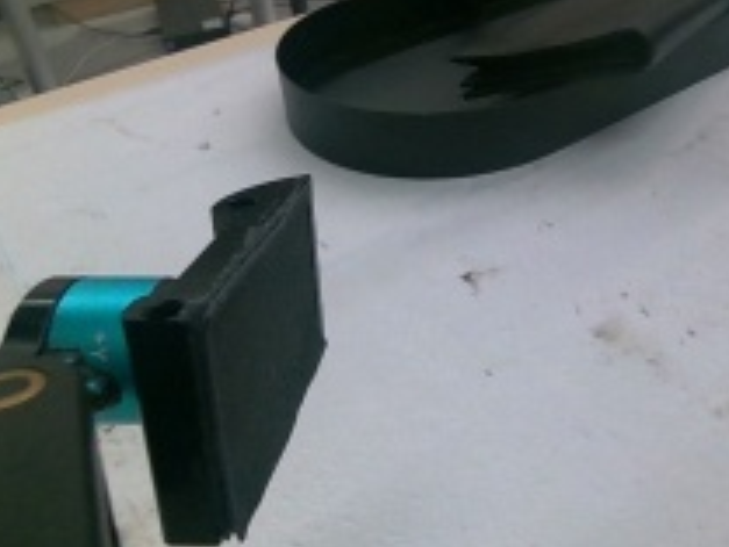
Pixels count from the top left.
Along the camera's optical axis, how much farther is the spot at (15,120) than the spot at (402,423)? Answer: ~18.9cm.
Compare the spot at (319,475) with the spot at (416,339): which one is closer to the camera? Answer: The spot at (319,475).
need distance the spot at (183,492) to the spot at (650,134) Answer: ~28.6cm.
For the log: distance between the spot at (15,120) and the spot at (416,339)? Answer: ~26.8cm.
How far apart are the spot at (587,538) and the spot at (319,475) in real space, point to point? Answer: ~7.1cm.
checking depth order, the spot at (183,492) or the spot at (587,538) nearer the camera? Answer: The spot at (183,492).
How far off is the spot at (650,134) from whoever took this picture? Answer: ~31.5cm.
